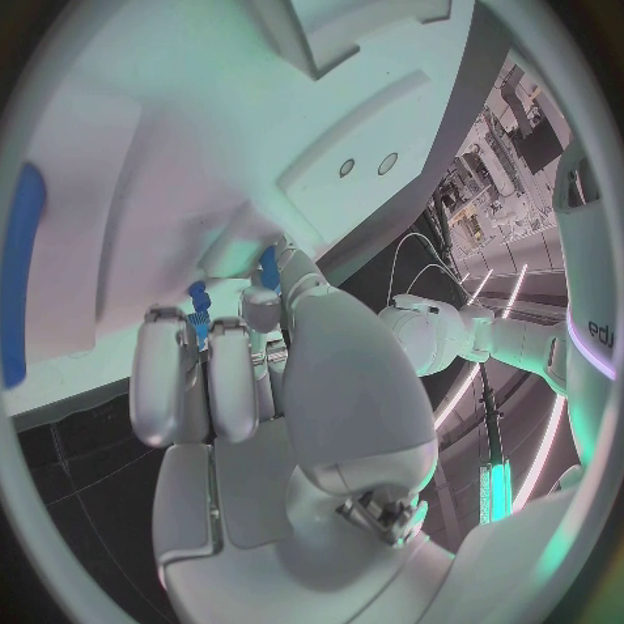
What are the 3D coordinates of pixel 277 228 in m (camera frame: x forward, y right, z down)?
(0.125, -0.025, -0.051)

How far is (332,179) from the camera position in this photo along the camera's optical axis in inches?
4.29

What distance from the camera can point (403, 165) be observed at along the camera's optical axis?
0.146 metres

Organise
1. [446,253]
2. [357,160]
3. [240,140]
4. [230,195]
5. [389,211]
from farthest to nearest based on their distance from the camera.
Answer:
[446,253], [389,211], [357,160], [230,195], [240,140]

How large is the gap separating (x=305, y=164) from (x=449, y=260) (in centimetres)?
73.2

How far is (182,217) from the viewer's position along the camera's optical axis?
2.71 inches

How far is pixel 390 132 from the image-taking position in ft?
0.311

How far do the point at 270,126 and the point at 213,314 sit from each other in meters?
0.165

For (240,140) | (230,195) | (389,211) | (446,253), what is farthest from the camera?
(446,253)

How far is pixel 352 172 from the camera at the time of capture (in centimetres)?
11.3

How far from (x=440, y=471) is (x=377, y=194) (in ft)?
8.967

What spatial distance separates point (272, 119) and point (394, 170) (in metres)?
0.140

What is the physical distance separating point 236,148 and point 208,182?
0.71 inches

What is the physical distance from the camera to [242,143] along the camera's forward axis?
6.1 centimetres

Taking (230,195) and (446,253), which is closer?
(230,195)

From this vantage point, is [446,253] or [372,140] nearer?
[372,140]

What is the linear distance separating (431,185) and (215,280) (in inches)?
16.05

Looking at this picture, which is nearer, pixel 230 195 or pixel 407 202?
pixel 230 195

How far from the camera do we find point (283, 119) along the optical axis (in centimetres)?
6.2

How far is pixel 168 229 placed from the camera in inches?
2.63

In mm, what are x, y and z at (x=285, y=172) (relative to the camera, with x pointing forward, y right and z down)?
(91, -15, -67)

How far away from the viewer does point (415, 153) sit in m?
0.139

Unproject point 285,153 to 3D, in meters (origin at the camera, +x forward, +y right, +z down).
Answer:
(0.080, -0.014, -0.069)
